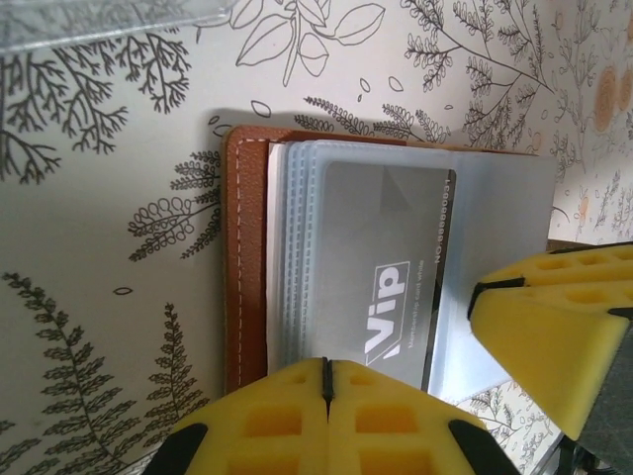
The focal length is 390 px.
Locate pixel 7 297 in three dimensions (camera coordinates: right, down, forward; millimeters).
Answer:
(-53, 10, 64)

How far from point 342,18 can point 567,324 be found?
0.10m

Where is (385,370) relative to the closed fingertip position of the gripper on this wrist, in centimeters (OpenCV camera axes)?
(1.8, 0.7, 2.5)

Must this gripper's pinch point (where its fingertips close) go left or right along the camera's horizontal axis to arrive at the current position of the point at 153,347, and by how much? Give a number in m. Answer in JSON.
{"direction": "left", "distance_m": 0.037}

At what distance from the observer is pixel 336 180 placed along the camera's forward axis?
92 mm

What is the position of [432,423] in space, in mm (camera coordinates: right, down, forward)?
(19, 30, 63)

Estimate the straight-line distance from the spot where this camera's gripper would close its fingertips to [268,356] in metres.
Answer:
0.01

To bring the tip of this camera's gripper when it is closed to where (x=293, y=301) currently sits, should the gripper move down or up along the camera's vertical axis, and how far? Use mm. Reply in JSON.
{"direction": "up", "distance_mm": 19}

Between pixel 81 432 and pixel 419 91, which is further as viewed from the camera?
pixel 419 91

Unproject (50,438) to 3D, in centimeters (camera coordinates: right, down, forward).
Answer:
(-5.1, 3.8, 7.3)

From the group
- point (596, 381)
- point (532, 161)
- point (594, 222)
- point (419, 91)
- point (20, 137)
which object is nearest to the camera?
point (20, 137)

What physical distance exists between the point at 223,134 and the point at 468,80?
0.325ft

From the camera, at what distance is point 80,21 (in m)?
0.06

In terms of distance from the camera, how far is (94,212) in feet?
0.23

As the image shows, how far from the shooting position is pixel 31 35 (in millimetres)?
60

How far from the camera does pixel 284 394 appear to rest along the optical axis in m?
0.07

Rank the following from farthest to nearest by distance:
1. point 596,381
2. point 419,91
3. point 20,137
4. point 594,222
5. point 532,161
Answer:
1. point 594,222
2. point 532,161
3. point 419,91
4. point 596,381
5. point 20,137

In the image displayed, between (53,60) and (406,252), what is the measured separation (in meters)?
0.09

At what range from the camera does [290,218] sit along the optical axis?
0.09 m

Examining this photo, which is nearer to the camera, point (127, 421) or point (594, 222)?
point (127, 421)

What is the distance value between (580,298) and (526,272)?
21mm

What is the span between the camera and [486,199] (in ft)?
0.45

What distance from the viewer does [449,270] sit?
13.1 centimetres

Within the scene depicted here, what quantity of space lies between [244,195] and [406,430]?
57mm

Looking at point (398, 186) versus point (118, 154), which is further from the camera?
point (398, 186)

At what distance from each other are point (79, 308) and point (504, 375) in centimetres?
16.6

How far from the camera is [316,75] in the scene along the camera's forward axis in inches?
3.79
